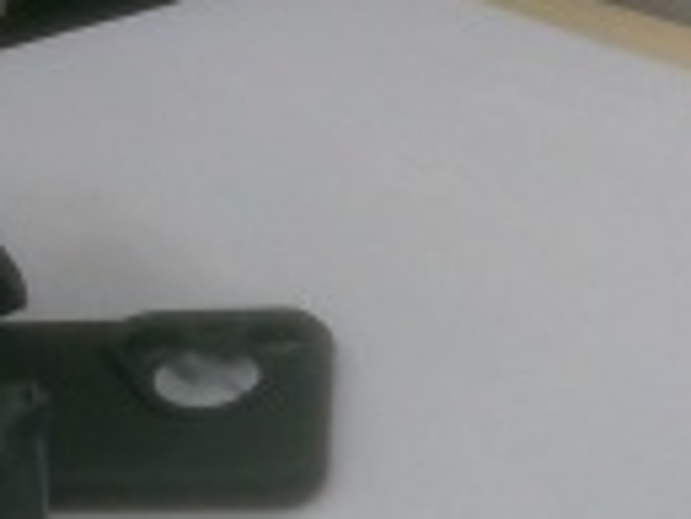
Query: Depth estimate for the spot at pixel 554,473, please.
[a] 466 mm [b] 738 mm [c] 295 mm
Result: [c] 295 mm
Query: Tell me the distance from the viewpoint to the spot at pixel 34,195.
[a] 441 mm [b] 294 mm
Result: [a] 441 mm
Query: Which sits in front relative to the camera, the spot at pixel 382,232 or the spot at pixel 420,446?
[a] the spot at pixel 382,232 [b] the spot at pixel 420,446
Result: [b] the spot at pixel 420,446
Query: Could you check if the spot at pixel 634,56 is closer to the camera than 800 mm?
[a] Yes [b] No
Result: [a] Yes
Query: For this photo, is the spot at pixel 8,82 or the spot at pixel 682,355 closer to the camera?
[a] the spot at pixel 8,82 [b] the spot at pixel 682,355
Result: [b] the spot at pixel 682,355
Query: How much is the distance from the spot at pixel 382,232 to the spot at pixel 8,82?
[a] 222 mm [b] 346 mm
Result: [a] 222 mm
